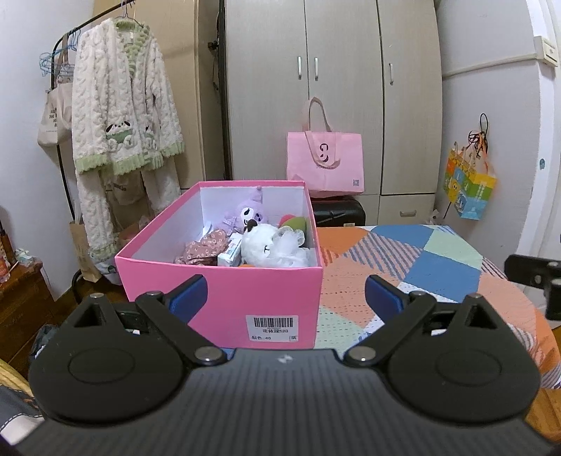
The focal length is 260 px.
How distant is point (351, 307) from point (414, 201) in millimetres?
1149

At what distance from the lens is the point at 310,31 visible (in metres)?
0.950

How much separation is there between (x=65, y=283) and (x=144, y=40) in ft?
4.430

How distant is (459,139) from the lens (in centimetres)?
101.3

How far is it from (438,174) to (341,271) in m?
1.156

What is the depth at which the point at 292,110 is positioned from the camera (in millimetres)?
1086

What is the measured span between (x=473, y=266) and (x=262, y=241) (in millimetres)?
379

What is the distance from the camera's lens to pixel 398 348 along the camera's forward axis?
6.1 centimetres

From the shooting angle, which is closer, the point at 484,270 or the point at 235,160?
the point at 484,270

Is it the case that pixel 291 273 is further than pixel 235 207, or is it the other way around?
pixel 235 207

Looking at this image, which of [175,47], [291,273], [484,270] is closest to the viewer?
[291,273]

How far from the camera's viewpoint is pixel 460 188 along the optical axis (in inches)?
34.55

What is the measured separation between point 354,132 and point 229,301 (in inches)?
42.57

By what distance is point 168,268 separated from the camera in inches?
8.58

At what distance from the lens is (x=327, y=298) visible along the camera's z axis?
343mm

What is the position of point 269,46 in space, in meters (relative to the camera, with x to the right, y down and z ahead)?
(-0.062, -0.743, 0.976)

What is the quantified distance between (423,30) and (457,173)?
30.07 inches

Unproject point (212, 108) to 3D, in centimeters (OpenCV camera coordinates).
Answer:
(-38.1, -57.5, 128.7)

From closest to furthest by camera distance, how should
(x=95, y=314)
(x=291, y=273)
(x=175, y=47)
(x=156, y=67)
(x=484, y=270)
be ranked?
1. (x=95, y=314)
2. (x=291, y=273)
3. (x=484, y=270)
4. (x=156, y=67)
5. (x=175, y=47)

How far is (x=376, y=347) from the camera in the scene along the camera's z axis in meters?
0.062

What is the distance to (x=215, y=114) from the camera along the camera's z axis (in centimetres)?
131.6

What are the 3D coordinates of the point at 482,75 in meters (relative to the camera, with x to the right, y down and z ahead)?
(0.843, -0.593, 0.741)
